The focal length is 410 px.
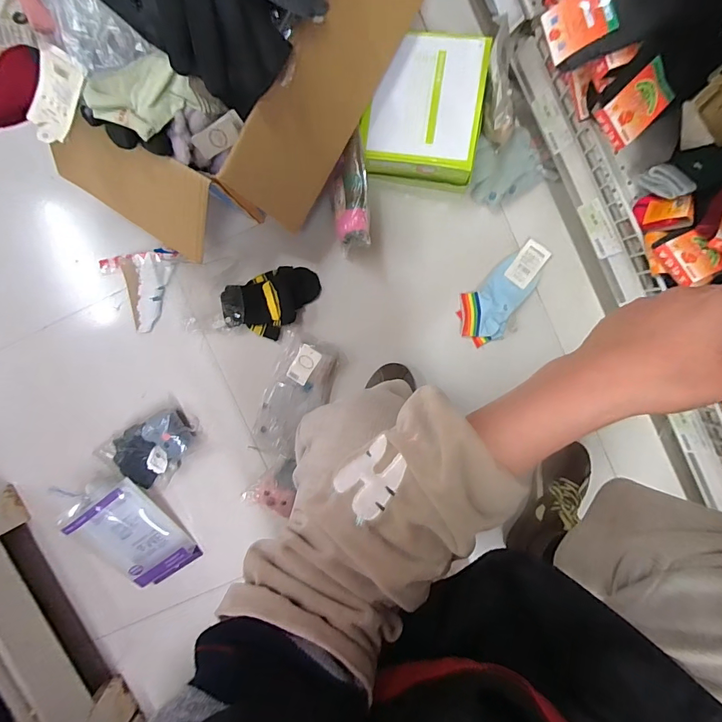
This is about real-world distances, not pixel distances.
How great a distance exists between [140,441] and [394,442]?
2.154ft

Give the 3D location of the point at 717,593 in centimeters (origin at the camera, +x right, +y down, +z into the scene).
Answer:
(32.7, 21.3, 37.5)

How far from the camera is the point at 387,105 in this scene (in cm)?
65.3

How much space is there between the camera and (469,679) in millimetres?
257

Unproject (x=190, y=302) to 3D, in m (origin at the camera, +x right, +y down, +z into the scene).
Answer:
(-0.308, -0.107, 0.740)

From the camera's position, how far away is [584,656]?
1.318ft

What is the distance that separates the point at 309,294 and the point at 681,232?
0.566 meters

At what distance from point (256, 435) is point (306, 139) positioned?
0.508 metres

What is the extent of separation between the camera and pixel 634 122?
0.507 meters

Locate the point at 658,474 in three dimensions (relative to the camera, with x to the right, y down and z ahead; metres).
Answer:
(0.550, 0.210, 0.758)

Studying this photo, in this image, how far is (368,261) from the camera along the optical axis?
0.753 meters

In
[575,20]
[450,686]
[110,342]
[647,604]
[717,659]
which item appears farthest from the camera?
[110,342]

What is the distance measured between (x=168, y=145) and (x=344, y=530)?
53.0cm

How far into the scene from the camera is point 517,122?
708mm

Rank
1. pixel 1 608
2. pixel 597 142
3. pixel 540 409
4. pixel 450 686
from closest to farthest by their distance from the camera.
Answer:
pixel 540 409
pixel 450 686
pixel 597 142
pixel 1 608

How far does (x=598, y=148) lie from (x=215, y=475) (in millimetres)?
849

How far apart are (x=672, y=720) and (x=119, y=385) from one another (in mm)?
1386

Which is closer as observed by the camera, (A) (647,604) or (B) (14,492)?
(A) (647,604)

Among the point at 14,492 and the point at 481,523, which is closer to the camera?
the point at 481,523

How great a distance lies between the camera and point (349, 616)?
23.6 centimetres

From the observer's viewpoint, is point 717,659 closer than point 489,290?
Yes

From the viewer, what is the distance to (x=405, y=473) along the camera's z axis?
0.248 metres

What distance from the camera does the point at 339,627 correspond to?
0.232 m
